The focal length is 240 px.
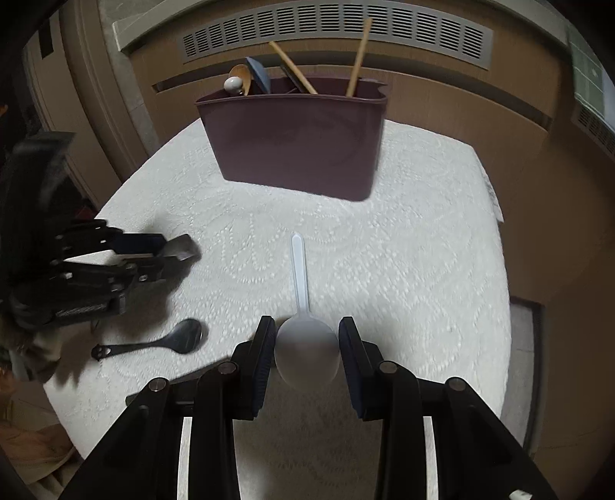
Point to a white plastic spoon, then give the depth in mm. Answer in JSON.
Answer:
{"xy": [305, 350], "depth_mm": 118}

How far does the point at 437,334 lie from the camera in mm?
145

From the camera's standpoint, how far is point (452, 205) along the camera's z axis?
0.706 feet

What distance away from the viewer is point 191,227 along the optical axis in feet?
0.73

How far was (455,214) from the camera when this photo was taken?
20.8cm

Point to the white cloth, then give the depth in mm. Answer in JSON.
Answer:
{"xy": [403, 269], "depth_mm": 178}

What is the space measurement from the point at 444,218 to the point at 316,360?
18.6 cm

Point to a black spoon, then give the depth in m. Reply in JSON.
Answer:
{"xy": [172, 340], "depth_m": 0.151}

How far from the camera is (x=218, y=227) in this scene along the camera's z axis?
0.721 feet

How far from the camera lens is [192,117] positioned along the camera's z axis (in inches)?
18.32

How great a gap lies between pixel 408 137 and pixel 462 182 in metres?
0.12

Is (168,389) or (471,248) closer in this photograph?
(168,389)

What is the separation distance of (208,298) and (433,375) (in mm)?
177

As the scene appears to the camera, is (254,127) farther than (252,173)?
No

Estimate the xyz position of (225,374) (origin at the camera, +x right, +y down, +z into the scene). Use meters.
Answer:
(-0.027, 0.038, 0.070)

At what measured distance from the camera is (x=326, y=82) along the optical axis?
0.635 ft

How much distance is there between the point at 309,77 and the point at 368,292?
22.2 centimetres

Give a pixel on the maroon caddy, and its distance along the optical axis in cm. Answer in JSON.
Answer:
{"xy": [296, 145], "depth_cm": 19.3}

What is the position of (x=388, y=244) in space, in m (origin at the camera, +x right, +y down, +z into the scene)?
(0.070, -0.015, 0.193)

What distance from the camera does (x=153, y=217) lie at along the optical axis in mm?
242

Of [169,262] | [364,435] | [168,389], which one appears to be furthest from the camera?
[169,262]
